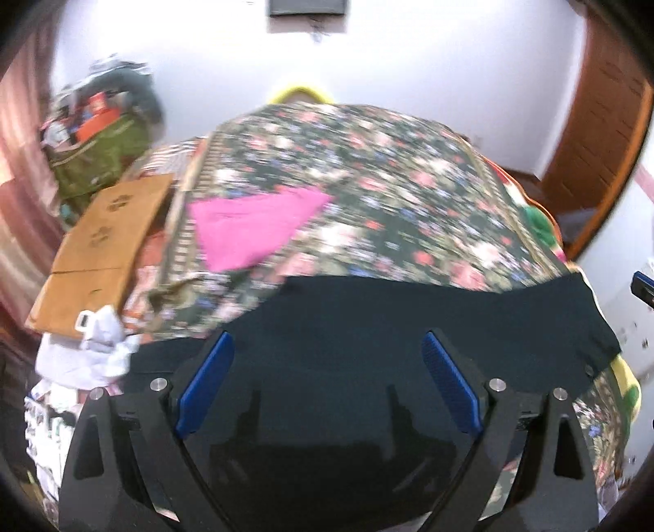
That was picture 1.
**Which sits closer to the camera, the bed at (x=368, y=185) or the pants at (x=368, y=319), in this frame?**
the pants

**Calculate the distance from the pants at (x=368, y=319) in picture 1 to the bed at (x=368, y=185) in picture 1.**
26.6 cm

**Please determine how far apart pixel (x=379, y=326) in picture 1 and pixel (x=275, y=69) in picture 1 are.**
143.8 cm

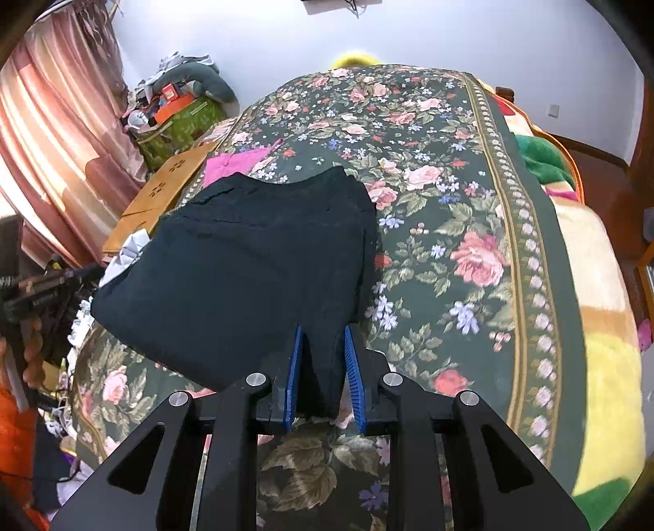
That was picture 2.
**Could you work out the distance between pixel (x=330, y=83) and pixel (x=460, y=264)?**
69.8 cm

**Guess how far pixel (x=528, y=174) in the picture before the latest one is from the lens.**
169.5 cm

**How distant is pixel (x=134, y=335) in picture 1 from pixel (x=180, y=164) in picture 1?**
57.5 cm

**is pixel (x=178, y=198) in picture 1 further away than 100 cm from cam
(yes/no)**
no

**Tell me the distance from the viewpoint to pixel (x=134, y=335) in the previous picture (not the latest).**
36.5 cm

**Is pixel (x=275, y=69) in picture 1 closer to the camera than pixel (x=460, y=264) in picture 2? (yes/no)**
no

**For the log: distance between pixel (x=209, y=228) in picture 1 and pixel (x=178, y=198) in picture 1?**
16.6 cm

